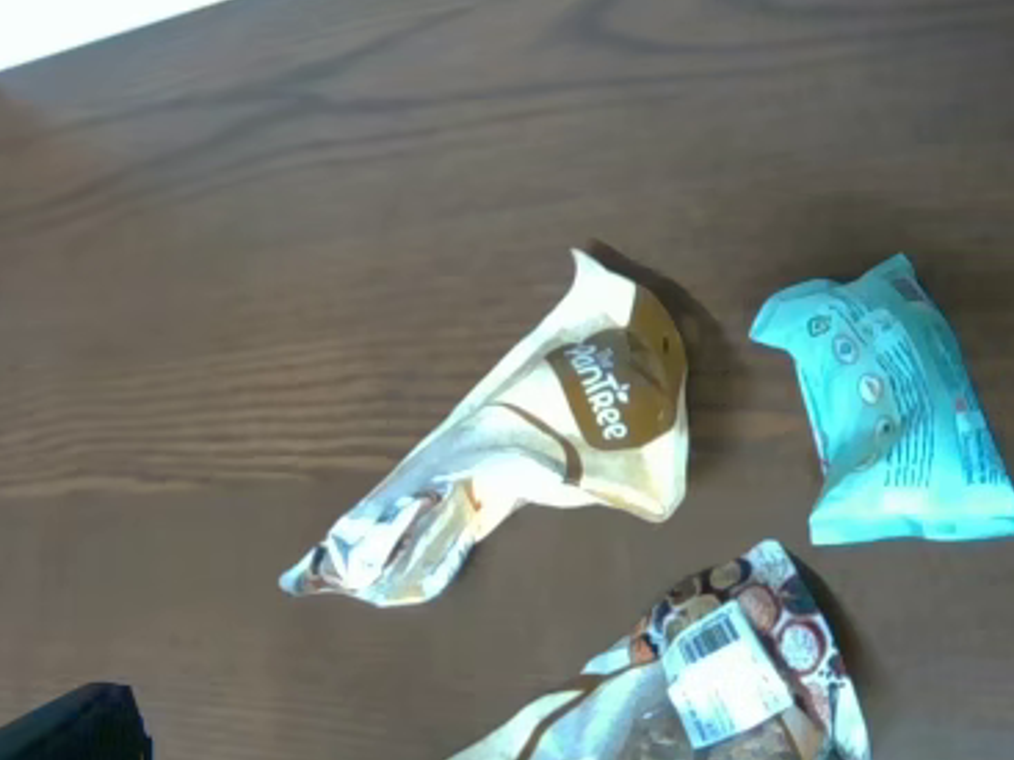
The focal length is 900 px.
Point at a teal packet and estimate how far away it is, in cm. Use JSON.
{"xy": [915, 476], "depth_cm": 32.7}
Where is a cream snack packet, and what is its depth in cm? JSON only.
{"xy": [559, 435], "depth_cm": 37.3}
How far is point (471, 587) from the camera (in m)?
0.424
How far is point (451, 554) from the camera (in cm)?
40.3
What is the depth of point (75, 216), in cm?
61.5
